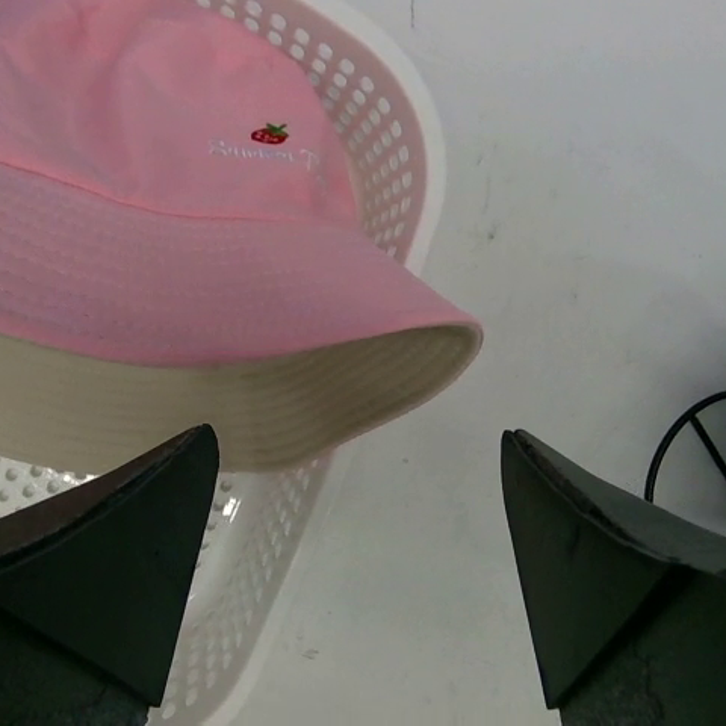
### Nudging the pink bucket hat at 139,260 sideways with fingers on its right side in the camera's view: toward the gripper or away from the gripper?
away from the gripper

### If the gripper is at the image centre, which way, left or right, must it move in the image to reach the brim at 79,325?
left

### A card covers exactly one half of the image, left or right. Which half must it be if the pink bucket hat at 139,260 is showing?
right

